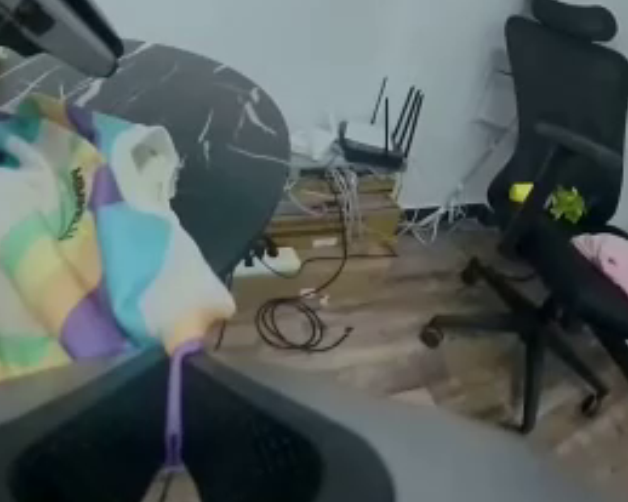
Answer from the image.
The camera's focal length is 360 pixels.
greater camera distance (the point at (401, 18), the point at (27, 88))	The point at (401, 18).
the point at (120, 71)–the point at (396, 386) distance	1053 mm.
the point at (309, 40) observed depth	1035 mm.
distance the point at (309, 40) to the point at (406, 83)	392 mm.
